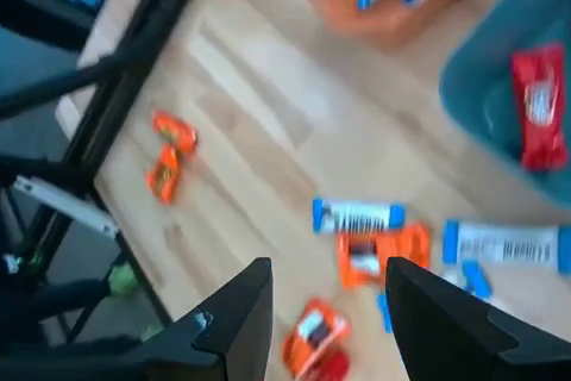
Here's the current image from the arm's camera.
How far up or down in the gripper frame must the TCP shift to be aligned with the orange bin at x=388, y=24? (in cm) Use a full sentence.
The up/down move of the end effector in its own frame that lines it up with the orange bin at x=388, y=24 is 8.9 cm up.
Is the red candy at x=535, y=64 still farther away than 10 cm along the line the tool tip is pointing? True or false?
true
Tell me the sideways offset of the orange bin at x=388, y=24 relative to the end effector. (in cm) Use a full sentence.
The lateral offset of the orange bin at x=388, y=24 from the gripper fingertips is 5.7 cm right.
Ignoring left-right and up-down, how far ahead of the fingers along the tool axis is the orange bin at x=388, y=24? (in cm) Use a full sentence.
Along the gripper's pointing direction, the orange bin at x=388, y=24 lies ahead of the fingertips by 24.2 cm.
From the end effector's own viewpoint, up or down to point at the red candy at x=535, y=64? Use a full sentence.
To face the red candy at x=535, y=64 head-on, the arm should shift in its camera frame up.
